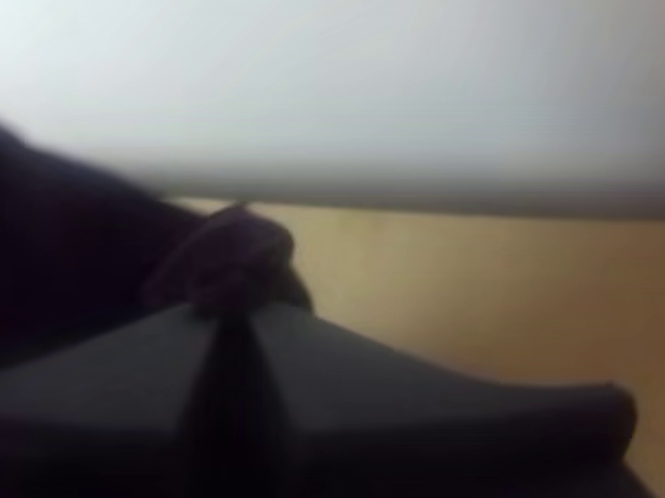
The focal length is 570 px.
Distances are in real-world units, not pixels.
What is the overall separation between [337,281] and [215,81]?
0.262m

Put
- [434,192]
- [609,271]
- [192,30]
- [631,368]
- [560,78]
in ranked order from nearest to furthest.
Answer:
[631,368] → [609,271] → [560,78] → [192,30] → [434,192]

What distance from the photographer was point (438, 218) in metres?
0.436

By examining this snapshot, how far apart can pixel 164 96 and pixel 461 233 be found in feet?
1.180

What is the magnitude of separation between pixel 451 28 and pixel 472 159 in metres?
0.140

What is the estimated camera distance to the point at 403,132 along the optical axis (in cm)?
53.1

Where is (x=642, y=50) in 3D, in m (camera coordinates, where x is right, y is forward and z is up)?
(0.259, 0.392, 0.146)

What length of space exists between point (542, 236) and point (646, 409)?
0.506 feet

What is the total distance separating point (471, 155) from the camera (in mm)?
529

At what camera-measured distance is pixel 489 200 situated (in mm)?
566

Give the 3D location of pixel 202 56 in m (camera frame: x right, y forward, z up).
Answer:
(-0.127, 0.525, 0.189)

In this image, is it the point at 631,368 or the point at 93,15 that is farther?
the point at 93,15

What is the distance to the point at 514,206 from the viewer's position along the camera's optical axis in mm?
560

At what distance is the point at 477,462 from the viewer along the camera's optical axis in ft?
0.144

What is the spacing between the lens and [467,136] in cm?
51.2

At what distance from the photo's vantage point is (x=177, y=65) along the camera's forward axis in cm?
54.4

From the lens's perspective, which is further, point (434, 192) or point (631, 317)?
point (434, 192)

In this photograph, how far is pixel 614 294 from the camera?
0.353 metres

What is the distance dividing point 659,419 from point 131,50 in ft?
1.893

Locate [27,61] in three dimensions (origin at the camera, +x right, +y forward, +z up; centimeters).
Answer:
(-38.1, 60.9, 22.9)

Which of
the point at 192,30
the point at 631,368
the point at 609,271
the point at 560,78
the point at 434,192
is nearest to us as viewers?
the point at 631,368

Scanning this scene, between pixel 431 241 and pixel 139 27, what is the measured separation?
357mm

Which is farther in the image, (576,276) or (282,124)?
(282,124)
